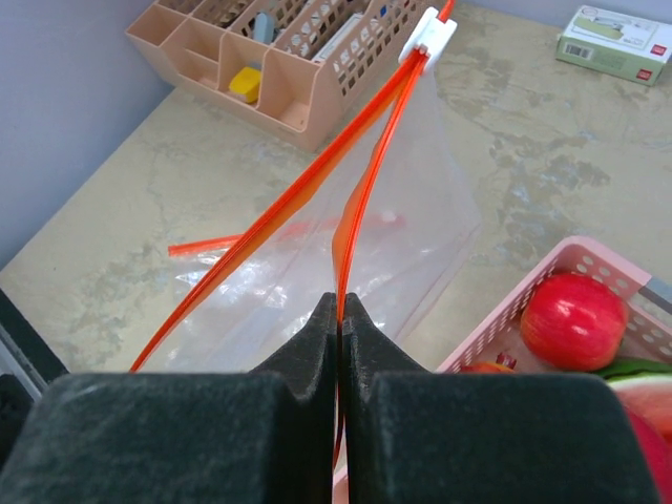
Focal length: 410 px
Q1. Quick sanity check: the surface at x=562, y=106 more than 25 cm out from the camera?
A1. yes

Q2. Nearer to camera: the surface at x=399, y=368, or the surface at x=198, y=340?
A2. the surface at x=399, y=368

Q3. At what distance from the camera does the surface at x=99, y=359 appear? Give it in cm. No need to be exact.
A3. around 48 cm

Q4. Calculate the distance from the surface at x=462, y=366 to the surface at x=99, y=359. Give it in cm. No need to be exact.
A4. around 41 cm

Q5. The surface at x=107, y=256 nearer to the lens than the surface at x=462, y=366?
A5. no

